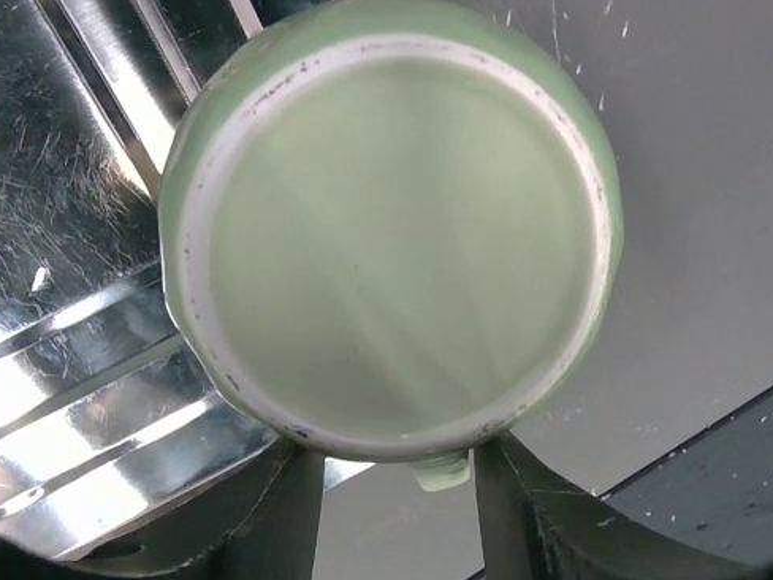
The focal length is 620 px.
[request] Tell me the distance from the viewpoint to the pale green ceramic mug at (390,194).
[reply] 9.9cm
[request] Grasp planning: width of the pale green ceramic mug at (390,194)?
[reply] 7.8cm
